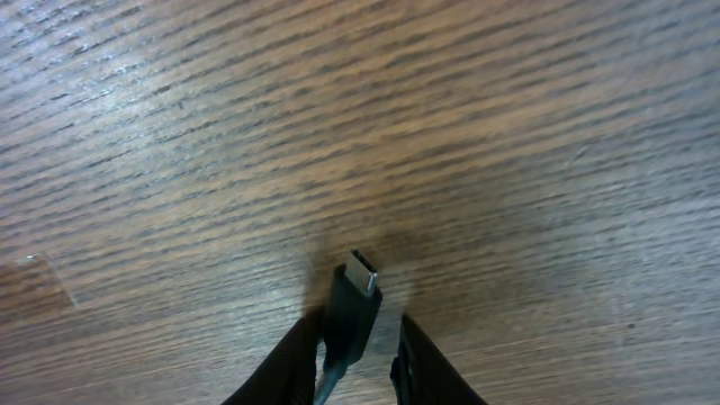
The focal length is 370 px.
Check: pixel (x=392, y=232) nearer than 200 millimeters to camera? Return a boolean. true
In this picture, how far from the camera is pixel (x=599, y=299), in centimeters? It's about 9 centimeters away.
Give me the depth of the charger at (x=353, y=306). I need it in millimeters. Maybe 86 millimeters.
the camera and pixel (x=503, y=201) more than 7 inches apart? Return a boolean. false
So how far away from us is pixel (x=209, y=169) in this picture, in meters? 0.08 meters.
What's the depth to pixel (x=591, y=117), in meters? Depth: 0.07 meters.
